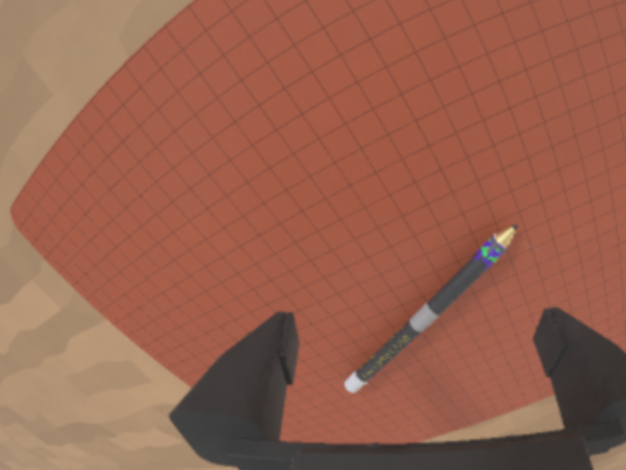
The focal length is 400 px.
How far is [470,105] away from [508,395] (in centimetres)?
20.7

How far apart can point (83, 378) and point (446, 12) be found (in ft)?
1.101

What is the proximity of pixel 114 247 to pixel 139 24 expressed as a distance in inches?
4.36

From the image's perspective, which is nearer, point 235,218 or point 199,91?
point 199,91

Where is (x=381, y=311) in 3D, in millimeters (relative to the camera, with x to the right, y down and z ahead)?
(35, 39, 198)

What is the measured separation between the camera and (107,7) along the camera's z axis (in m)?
0.124

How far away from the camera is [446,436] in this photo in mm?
273

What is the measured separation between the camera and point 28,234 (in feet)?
0.624

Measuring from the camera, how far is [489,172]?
14.9cm

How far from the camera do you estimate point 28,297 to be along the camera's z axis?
222mm

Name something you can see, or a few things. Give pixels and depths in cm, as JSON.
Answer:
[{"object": "pen", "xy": [434, 307], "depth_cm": 18.2}]

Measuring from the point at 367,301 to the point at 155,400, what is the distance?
19.5 cm

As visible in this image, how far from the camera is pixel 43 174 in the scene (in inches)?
6.60

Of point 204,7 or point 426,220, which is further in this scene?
point 426,220

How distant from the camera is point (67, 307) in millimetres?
222

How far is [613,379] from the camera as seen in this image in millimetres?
83

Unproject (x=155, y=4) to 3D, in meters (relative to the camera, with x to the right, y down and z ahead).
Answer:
(-0.062, -0.086, 0.124)

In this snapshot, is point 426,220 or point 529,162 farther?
point 426,220
